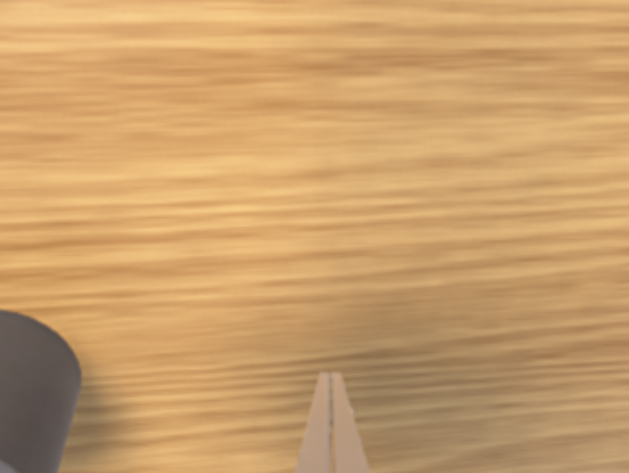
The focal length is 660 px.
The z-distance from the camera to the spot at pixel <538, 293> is 9.3 in.
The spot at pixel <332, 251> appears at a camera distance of 8.6 in.
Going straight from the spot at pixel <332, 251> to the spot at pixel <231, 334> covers 1.8 in.
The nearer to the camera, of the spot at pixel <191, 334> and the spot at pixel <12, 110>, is the spot at pixel <12, 110>.
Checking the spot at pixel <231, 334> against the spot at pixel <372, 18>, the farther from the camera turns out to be the spot at pixel <231, 334>.
